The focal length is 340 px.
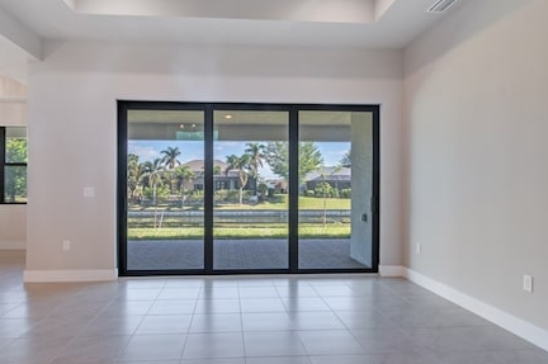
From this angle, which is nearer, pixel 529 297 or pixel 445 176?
pixel 529 297

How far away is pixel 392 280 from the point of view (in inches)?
175

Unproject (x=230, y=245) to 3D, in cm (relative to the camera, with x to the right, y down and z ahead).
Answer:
(-62, 87, 462)

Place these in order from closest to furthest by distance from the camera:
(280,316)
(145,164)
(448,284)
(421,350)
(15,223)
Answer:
(421,350), (280,316), (448,284), (145,164), (15,223)

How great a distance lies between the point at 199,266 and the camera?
177 inches

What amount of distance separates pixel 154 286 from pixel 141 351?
169 centimetres

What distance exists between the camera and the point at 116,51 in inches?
164

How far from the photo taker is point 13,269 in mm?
4652

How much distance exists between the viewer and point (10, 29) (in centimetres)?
345

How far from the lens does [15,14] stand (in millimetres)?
3460

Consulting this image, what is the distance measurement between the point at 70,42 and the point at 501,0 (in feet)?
15.3

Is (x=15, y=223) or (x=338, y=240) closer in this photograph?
(x=338, y=240)

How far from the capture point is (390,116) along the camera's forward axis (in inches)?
185

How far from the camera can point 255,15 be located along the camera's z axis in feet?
12.1

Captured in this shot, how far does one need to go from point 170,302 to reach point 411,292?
269cm

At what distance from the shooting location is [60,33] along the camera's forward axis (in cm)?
389

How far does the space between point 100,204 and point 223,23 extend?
2685mm

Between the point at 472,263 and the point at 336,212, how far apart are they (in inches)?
70.1

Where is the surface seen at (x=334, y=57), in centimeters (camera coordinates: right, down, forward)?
(78, -166, 457)

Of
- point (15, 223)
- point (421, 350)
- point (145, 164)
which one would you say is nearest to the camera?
point (421, 350)

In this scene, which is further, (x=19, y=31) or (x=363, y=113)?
(x=363, y=113)

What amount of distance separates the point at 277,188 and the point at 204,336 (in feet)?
7.74

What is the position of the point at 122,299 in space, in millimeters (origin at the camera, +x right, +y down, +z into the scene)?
(-1629, 1260, 3500)
